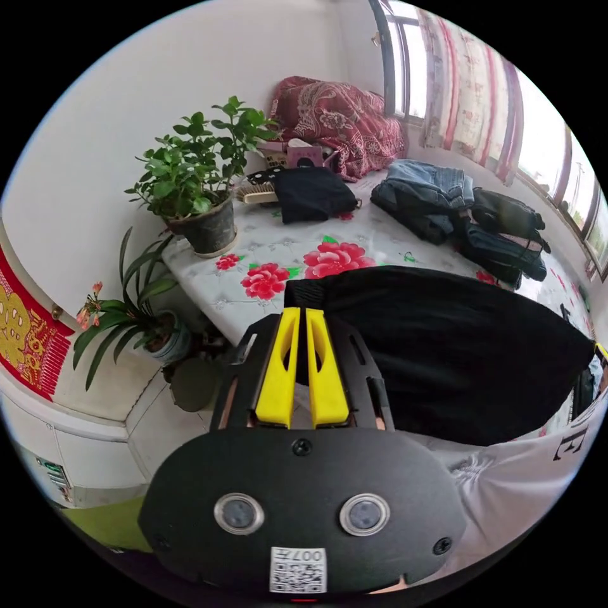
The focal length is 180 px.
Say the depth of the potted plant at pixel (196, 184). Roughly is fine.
37 cm
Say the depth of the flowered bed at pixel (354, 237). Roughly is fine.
56 cm
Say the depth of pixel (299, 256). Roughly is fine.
52 cm
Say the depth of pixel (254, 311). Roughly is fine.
43 cm
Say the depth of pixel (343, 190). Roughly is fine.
59 cm
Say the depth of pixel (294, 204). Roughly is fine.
58 cm
